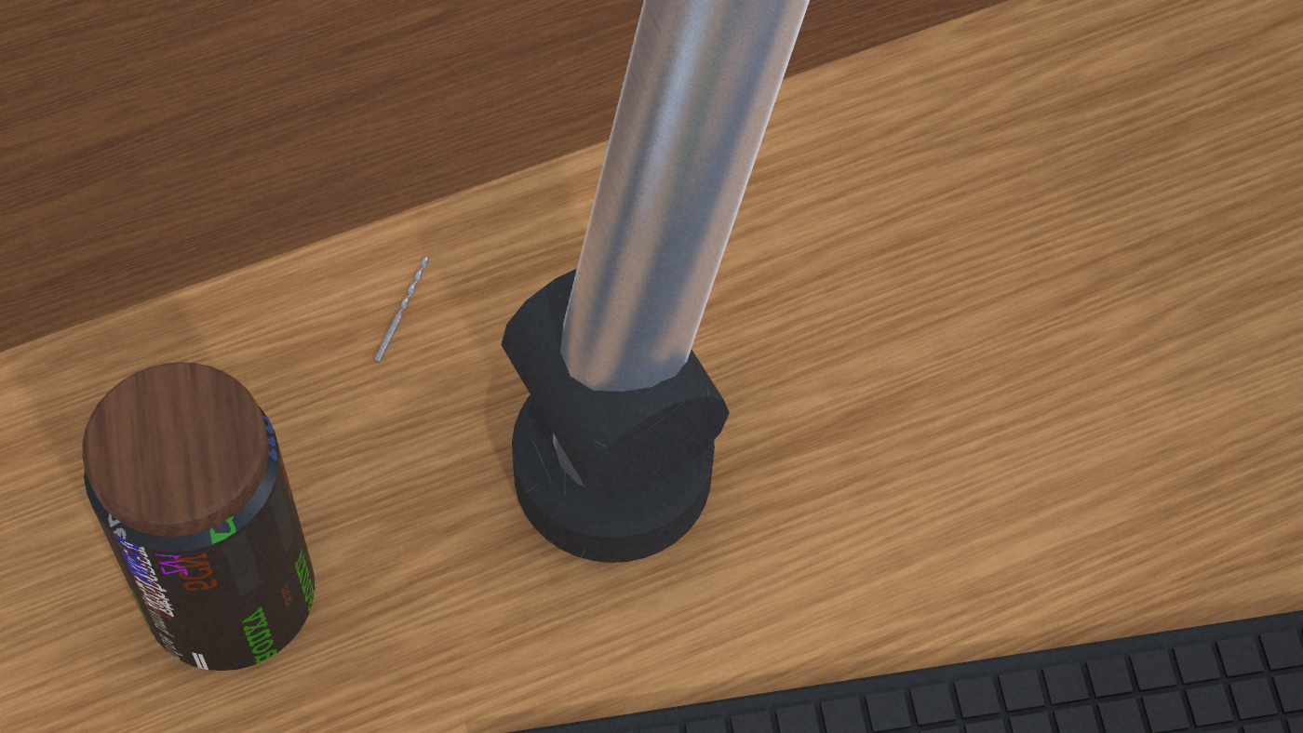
Q1. What's the straight distance from the jar at x=199, y=514 over to the spot at pixel x=670, y=511? I need it in mm. Reply in plain English.
A1. 217mm

Q2. Depth of the spot at pixel x=491, y=323 from the viewer? I need it in mm. Reply in plain English.
A2. Close to 1023mm.

Q3. Say the depth of the spot at pixel x=535, y=178. I need it in mm. Reply in plain English.
A3. 1061mm.

Q4. Answer this for the image: the spot at pixel x=82, y=497 closer to the camera than the jar at x=199, y=514?
A4. nope

